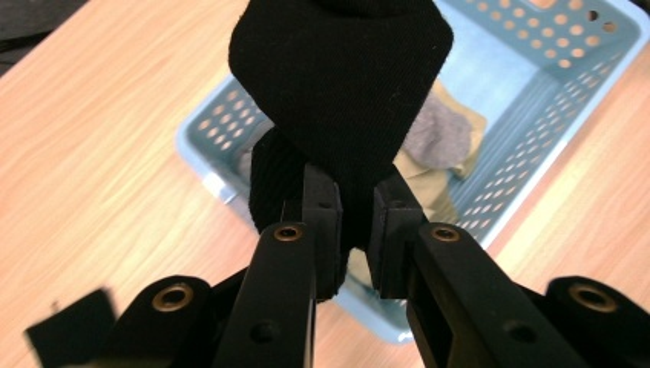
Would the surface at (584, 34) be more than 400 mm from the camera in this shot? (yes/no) no
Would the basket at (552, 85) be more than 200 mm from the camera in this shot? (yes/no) yes
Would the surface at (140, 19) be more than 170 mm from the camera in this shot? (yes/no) yes
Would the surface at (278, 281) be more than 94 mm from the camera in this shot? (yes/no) no
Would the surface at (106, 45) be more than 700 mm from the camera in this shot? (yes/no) no
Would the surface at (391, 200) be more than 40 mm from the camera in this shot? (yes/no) yes
